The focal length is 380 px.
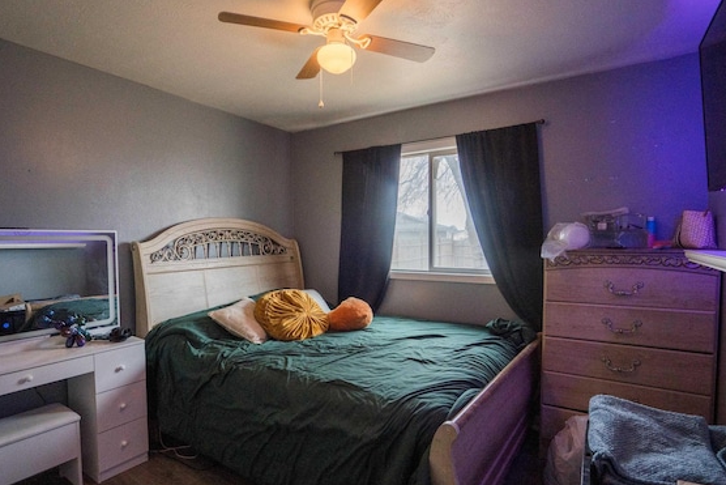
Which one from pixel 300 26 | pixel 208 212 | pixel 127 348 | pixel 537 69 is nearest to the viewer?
pixel 300 26

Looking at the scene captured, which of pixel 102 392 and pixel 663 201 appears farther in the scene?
pixel 663 201

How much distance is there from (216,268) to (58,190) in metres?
1.17

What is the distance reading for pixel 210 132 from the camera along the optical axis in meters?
3.23

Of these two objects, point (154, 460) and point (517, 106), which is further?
point (517, 106)

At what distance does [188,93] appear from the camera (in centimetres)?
292

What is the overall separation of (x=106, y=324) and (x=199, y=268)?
747 mm

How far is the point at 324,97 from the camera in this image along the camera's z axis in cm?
307

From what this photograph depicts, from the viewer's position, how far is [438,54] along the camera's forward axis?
2371mm

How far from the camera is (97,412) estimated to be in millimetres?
2007

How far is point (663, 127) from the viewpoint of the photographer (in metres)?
2.45

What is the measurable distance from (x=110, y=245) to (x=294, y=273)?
168cm

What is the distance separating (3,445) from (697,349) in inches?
133

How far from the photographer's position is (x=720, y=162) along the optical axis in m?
1.39

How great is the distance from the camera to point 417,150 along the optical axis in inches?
131

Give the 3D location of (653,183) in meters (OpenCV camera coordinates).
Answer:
(1.82, -0.37, 2.48)

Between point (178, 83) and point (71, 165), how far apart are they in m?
0.91

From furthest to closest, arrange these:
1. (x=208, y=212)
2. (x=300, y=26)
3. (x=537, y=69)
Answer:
1. (x=208, y=212)
2. (x=537, y=69)
3. (x=300, y=26)

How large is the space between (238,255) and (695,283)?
3.11 metres

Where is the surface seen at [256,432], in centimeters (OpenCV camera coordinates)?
(-54, 96, 189)

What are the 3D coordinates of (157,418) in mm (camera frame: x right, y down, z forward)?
(-1329, 1138, 2385)

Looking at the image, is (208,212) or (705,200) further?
(208,212)

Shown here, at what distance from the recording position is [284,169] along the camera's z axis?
156 inches
